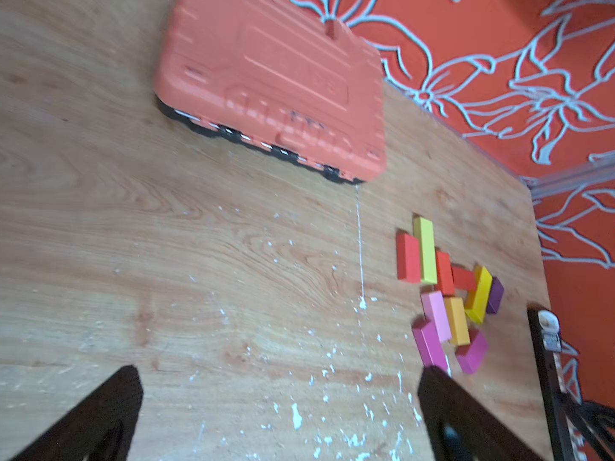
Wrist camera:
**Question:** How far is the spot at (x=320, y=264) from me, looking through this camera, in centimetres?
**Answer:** I'd say 33.8cm.

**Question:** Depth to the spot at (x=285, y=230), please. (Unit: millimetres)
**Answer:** Roughly 319mm.

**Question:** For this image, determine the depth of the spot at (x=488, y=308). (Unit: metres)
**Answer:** It's roughly 0.508m from the lens.

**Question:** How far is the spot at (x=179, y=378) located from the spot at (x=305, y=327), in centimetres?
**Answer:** Best guess: 12.9cm.

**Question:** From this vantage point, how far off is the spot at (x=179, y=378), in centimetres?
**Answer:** Roughly 22.8cm.

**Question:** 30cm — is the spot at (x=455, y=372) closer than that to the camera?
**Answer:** no

